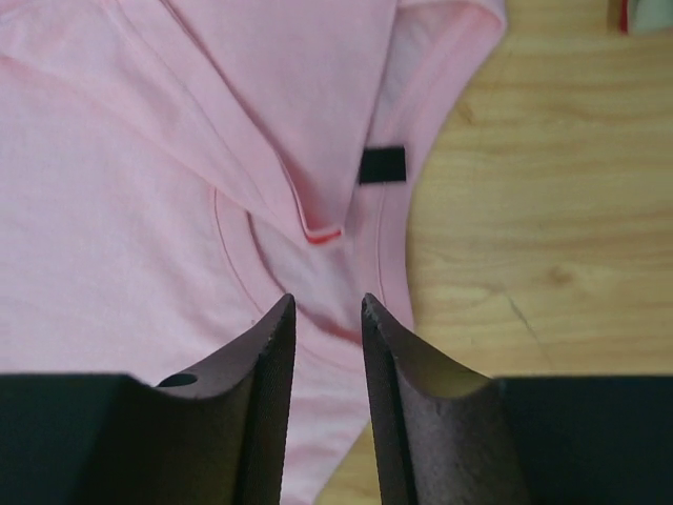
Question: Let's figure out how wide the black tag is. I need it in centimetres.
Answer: 2.0 centimetres

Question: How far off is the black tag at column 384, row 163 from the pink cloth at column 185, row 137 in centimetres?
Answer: 9.6 centimetres

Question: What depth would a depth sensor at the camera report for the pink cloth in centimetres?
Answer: 19.5 centimetres

